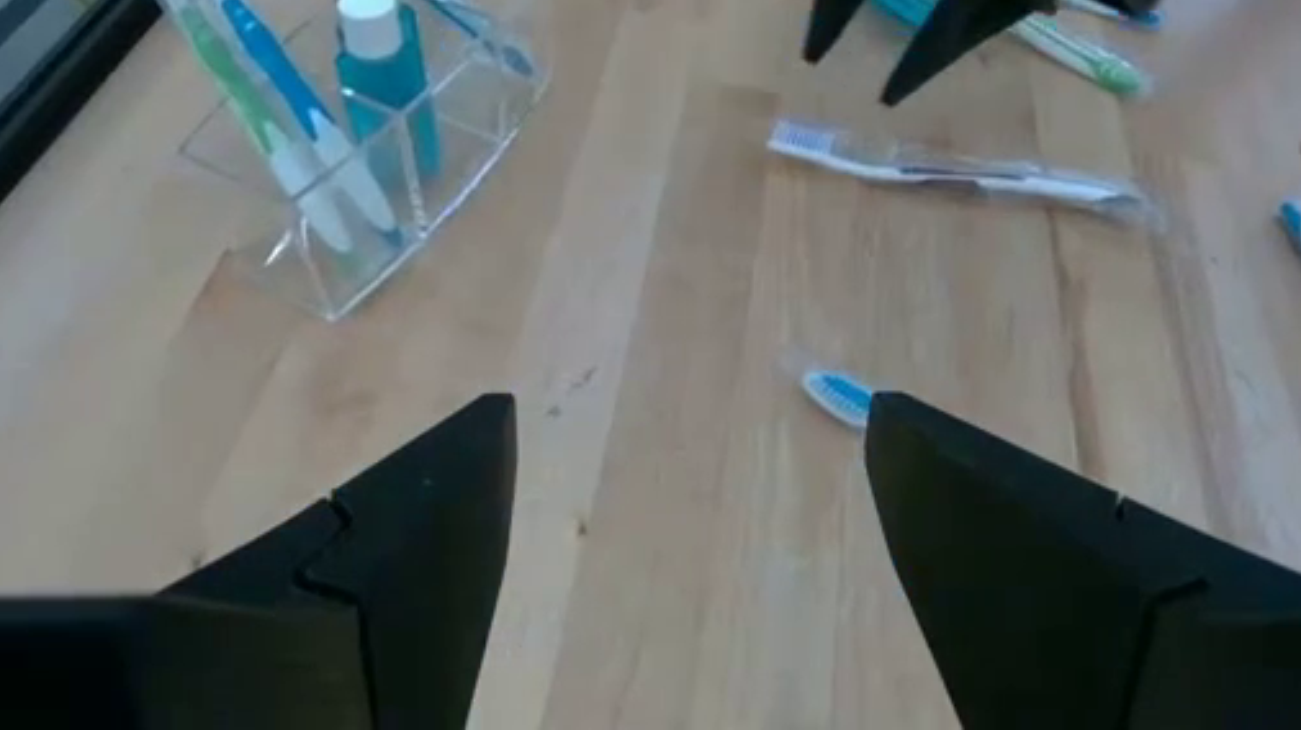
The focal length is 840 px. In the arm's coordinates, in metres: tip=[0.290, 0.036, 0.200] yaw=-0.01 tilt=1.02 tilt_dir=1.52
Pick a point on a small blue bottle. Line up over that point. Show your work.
Small blue bottle: pixel (379, 60)
Going straight down, the gripper lands at: (611, 725)
Offset right in the picture ≈ -0.099 m
Offset up in the picture ≈ 0.230 m
Picture right, in the arm's axes = (cos(yaw), sin(yaw)) = (cos(-0.01), sin(-0.01)) = (1.000, -0.010)
Picture up, in the arm's axes = (-sin(yaw), cos(yaw)) = (0.010, 1.000)
Move = offset right × picture right + offset up × picture up = -0.099 × (1.000, -0.010) + 0.230 × (0.010, 1.000) = (-0.097, 0.231) m
New position = tip + move = (0.290, 0.036) + (-0.097, 0.231) = (0.193, 0.267) m
Length of the move = √((-0.097)² + 0.231²) = 0.251 m
Lined up before the move (within 0.02 m)? 0.251 ≥ 0.02, so no
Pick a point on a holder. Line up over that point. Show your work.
Holder: pixel (350, 201)
Going straight down, the gripper lands at: (611, 725)
Offset right in the picture ≈ -0.109 m
Offset up in the picture ≈ 0.185 m
Picture right, in the arm's axes = (cos(yaw), sin(yaw)) = (cos(-0.01), sin(-0.01)) = (1.000, -0.010)
Picture up, in the arm's axes = (-sin(yaw), cos(yaw)) = (0.010, 1.000)
Move = offset right × picture right + offset up × picture up = -0.109 × (1.000, -0.010) + 0.185 × (0.010, 1.000) = (-0.107, 0.186) m
New position = tip + move = (0.290, 0.036) + (-0.107, 0.186) = (0.183, 0.222) m
Length of the move = √((-0.107)² + 0.186²) = 0.215 m
Lined up before the move (within 0.02 m)? 0.215 ≥ 0.02, so no
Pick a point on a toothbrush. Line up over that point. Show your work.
Toothbrush: pixel (1299, 212)
Going straight down, the gripper lands at: (611, 725)
Offset right in the picture ≈ 0.335 m
Offset up in the picture ≈ 0.219 m
Picture right, in the arm's axes = (cos(yaw), sin(yaw)) = (cos(-0.01), sin(-0.01)) = (1.000, -0.010)
Picture up, in the arm's axes = (-sin(yaw), cos(yaw)) = (0.010, 1.000)
Move = offset right × picture right + offset up × picture up = 0.335 × (1.000, -0.010) + 0.219 × (0.010, 1.000) = (0.337, 0.216) m
New position = tip + move = (0.290, 0.036) + (0.337, 0.216) = (0.627, 0.252) m
Length of the move = √(0.337² + 0.216²) = 0.400 m
Lined up before the move (within 0.02 m)? 0.400 ≥ 0.02, so no
